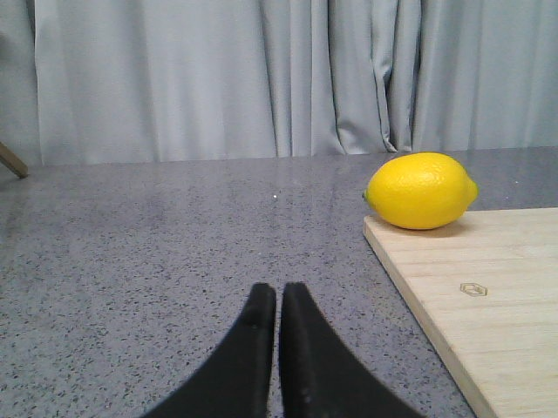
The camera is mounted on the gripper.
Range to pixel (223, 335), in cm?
27.3
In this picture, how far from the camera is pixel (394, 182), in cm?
35.7
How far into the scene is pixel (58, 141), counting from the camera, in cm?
67.4
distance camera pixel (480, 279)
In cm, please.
29.7
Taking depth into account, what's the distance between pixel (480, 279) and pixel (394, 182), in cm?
10.0
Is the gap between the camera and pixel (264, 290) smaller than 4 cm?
No
